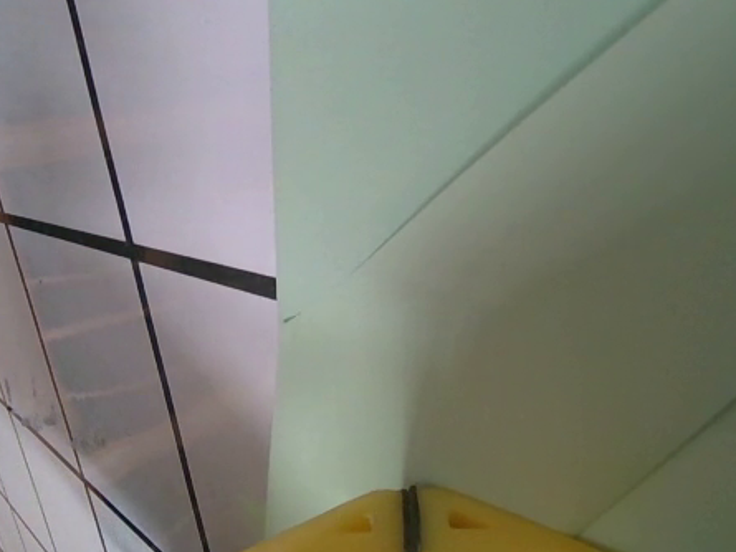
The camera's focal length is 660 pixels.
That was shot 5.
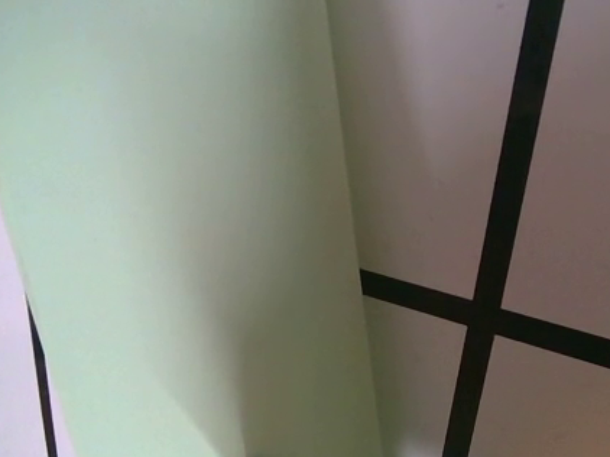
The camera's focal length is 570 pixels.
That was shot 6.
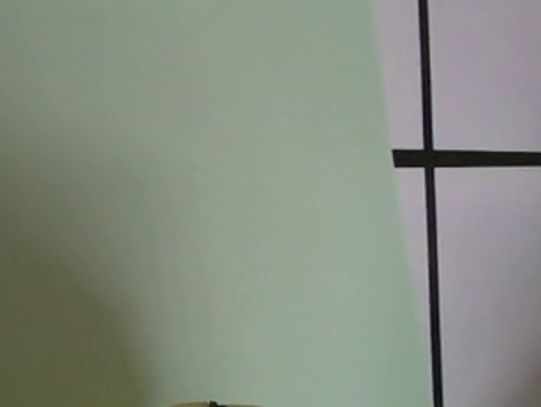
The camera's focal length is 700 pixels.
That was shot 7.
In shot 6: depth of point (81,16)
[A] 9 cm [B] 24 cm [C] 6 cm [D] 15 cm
[A] 9 cm
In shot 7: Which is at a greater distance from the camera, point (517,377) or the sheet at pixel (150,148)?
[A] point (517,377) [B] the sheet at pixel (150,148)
[A] point (517,377)
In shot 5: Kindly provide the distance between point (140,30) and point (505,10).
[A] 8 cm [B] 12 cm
[A] 8 cm
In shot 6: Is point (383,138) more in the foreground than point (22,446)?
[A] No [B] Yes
[B] Yes
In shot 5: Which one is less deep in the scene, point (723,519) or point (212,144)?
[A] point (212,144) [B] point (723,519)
[B] point (723,519)
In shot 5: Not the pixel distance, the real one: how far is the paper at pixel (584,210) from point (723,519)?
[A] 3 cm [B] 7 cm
[A] 3 cm
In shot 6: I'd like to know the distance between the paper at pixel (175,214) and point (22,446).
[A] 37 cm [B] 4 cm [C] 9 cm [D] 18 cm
[C] 9 cm
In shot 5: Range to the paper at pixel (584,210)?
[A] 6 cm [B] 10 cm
[A] 6 cm
